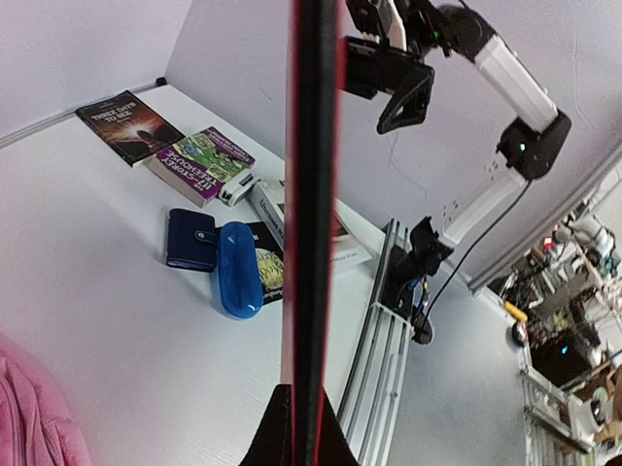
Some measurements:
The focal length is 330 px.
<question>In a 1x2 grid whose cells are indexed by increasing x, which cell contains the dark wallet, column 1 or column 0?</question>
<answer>Column 0</answer>
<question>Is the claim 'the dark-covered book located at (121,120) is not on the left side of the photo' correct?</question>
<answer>No</answer>
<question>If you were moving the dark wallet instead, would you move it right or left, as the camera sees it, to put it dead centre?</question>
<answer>Right</answer>
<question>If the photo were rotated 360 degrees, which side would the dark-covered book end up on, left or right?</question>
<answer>Left</answer>
